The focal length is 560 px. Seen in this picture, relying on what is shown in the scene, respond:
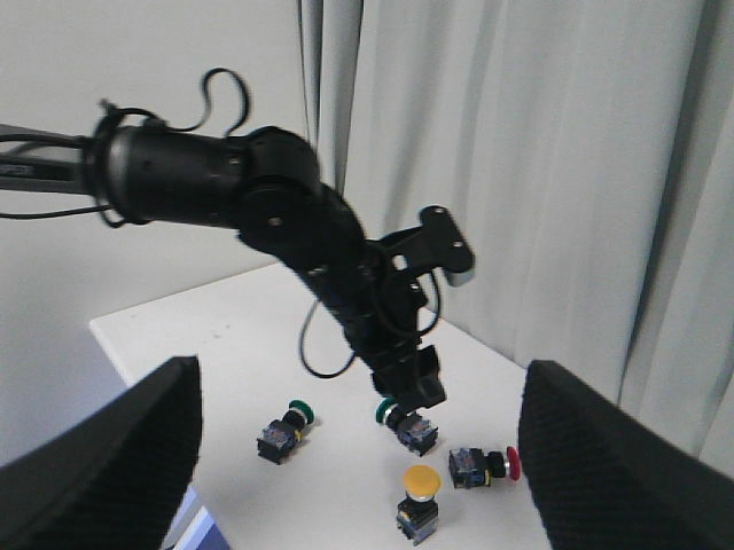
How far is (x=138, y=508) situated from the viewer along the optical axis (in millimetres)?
86

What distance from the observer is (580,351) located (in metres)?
0.767

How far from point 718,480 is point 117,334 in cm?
95.2

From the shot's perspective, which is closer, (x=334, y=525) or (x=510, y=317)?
(x=334, y=525)

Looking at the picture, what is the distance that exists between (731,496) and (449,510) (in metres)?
0.631

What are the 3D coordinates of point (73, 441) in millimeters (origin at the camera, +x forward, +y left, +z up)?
(79, 40, -25)

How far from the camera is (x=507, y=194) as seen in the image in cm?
78.4

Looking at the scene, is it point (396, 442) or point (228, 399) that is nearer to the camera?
point (396, 442)

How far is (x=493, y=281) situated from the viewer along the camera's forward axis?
0.860 m

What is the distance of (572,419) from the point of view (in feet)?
0.308

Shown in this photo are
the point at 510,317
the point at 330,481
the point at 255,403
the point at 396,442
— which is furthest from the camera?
the point at 510,317

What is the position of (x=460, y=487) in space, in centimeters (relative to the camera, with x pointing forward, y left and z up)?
(67.2, -11.5, -26.8)

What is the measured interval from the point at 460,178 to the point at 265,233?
1.767ft

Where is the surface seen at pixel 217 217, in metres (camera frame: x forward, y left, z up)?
(0.341, 0.088, 0.027)

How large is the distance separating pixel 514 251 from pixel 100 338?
653mm

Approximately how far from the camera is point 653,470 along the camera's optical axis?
0.248ft

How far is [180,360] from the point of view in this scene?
0.110 meters

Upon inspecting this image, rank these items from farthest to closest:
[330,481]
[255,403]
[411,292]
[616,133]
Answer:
[255,403], [330,481], [616,133], [411,292]

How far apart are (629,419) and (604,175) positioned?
0.615 meters

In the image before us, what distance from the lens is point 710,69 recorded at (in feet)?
1.827

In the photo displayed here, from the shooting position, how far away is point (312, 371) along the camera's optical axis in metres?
0.828

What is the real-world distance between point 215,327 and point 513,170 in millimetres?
534

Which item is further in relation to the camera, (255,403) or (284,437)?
(255,403)
